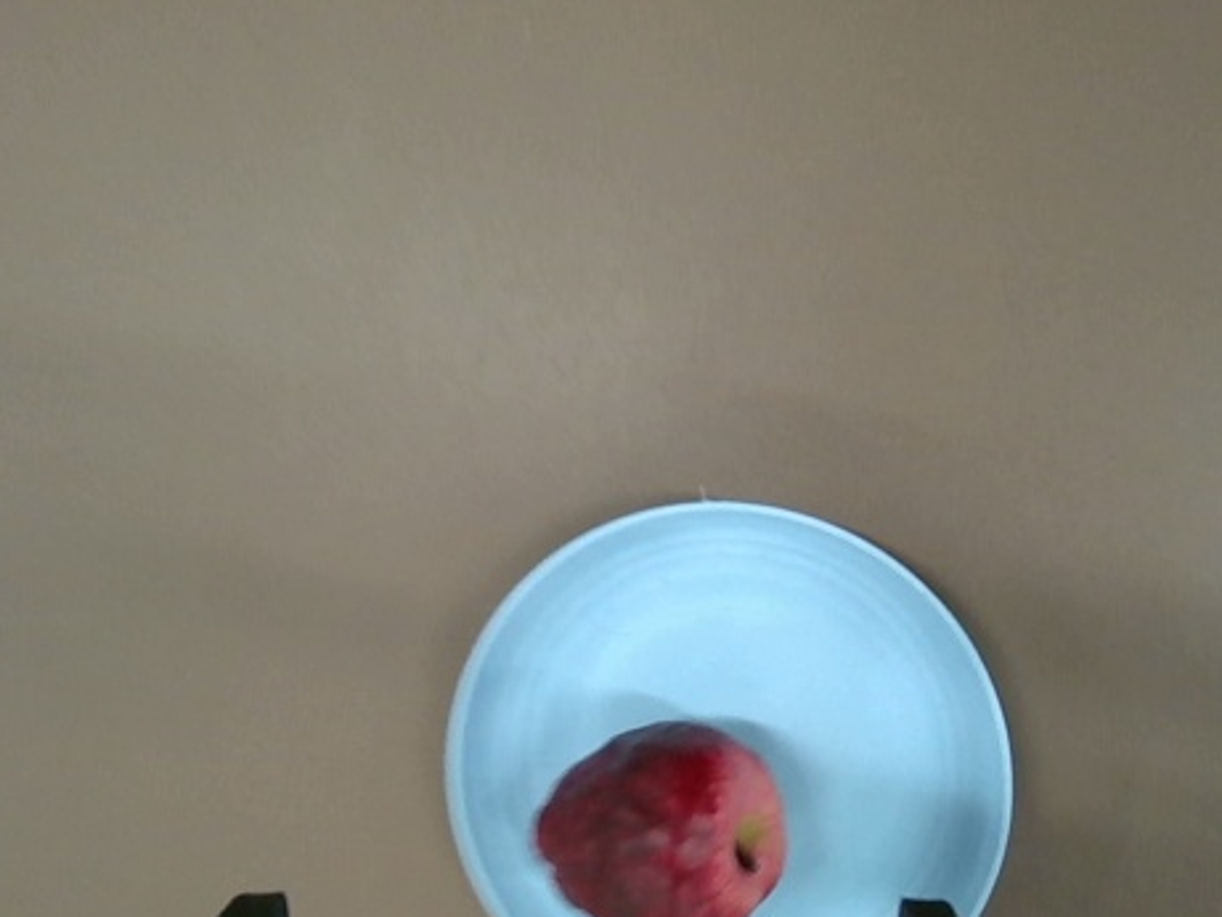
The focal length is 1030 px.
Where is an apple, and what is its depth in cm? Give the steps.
Position in the image: (664, 822)
Endpoints: (588, 912), (750, 751)
Span in pixels = √((750 − 588)² + (912 − 751)²) = 228 px
True span ≈ 7.5 cm
Depth = focal length × true span ÷ span in pixels = 1030 × 7.5 ÷ 228 = 33.9 cm
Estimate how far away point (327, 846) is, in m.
0.42
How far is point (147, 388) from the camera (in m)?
0.41
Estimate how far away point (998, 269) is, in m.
0.35
